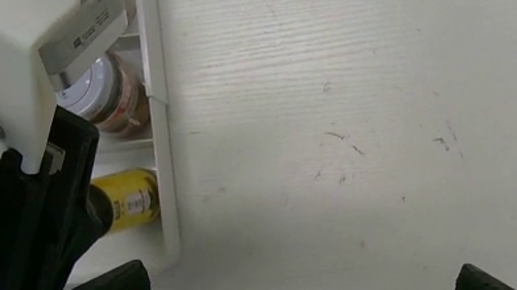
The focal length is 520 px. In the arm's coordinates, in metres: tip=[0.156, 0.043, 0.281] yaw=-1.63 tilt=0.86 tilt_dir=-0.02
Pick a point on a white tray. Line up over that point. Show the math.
White tray: at (153, 243)
Spot straight below the gripper: (326, 227)
Offset right in the image ≈ -0.142 m
Offset up in the image ≈ -0.014 m
Image right, in the arm's axes = (cos(yaw), sin(yaw)) = (cos(-1.63), sin(-1.63)) = (-0.059, -0.998)
Image up, in the arm's axes = (-sin(yaw), cos(yaw)) = (0.998, -0.059)
Move = offset right × image right + offset up × image up = -0.142 × (-0.059, -0.998) + (-0.014) × (0.998, -0.059) = (-0.006, 0.143) m
New position = tip + move = (0.156, 0.043) + (-0.006, 0.143) = (0.150, 0.186) m
Distance to move = √((-0.006)² + 0.143²) = 0.143 m
Lined up before moving (within 0.02 m)? 0.143 ≥ 0.02, so no
